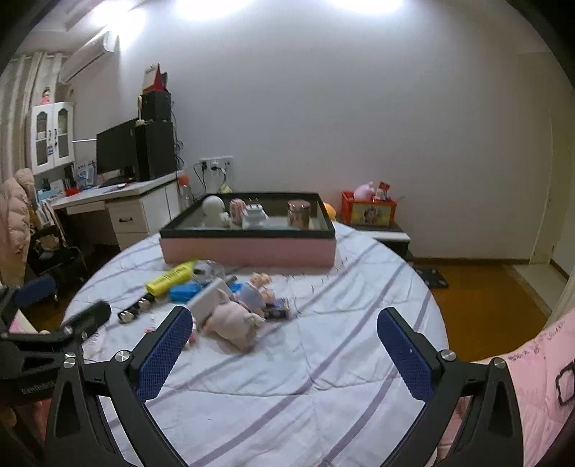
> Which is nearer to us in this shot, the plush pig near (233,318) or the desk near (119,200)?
the plush pig
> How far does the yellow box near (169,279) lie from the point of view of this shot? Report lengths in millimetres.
about 264 millimetres
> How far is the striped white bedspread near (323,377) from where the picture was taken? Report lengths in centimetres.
about 16 centimetres
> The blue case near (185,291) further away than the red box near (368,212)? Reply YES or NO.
NO
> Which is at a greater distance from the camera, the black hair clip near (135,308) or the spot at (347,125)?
the spot at (347,125)
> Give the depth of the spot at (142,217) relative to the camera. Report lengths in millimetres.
about 1015 millimetres
